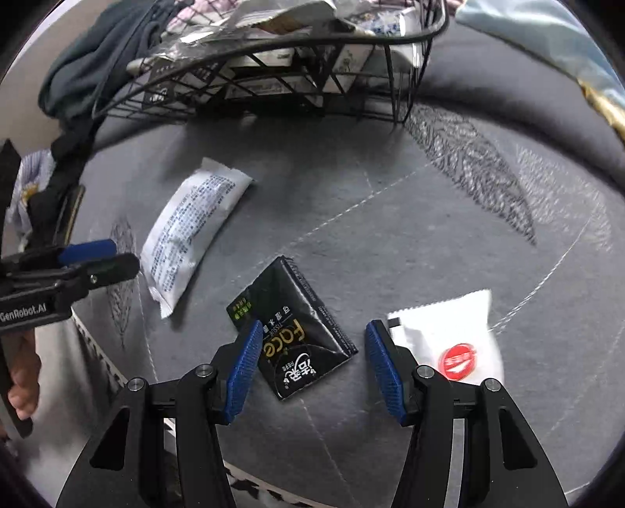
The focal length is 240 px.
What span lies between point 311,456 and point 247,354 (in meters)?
0.106

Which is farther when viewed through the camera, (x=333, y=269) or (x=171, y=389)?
(x=333, y=269)

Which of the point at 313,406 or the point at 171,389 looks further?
the point at 313,406

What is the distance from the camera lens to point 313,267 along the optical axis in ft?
0.450

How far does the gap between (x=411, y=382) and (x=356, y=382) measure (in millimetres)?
55

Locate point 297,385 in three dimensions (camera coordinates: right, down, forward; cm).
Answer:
(-0.7, 6.7, 12.0)

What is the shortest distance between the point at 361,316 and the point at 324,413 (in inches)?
2.70

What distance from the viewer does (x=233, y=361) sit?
0.084 m

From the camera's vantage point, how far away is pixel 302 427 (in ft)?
0.441

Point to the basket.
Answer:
(398, 97)

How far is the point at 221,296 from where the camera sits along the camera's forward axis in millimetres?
159

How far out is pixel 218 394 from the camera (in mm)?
67

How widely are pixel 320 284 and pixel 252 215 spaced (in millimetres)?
66

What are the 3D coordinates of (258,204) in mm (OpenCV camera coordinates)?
(-35, -40, 155)

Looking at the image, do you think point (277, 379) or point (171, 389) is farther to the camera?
point (277, 379)

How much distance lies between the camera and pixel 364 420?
11.9cm

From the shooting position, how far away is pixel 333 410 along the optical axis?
12.8 cm

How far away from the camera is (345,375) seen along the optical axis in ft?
0.417
